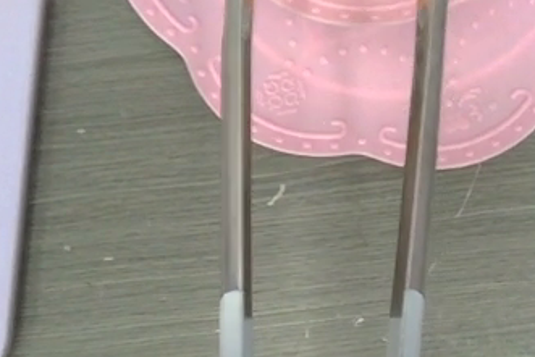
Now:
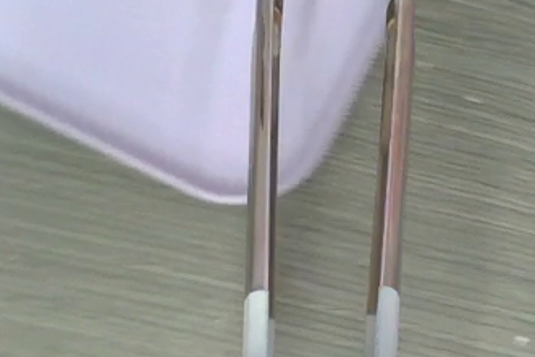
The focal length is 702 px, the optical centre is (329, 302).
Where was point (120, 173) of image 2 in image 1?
out of view
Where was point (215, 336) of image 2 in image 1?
out of view
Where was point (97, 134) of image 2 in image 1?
out of view
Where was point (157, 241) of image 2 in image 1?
out of view
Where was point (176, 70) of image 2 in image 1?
out of view
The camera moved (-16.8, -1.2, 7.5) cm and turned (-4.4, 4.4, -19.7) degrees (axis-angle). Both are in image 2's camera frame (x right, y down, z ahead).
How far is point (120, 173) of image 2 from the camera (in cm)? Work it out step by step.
In image 1: out of view, so can't triangulate
Depth ≈ 25.6 cm
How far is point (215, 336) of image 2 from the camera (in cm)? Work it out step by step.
In image 1: out of view, so can't triangulate
Depth ≈ 26.2 cm
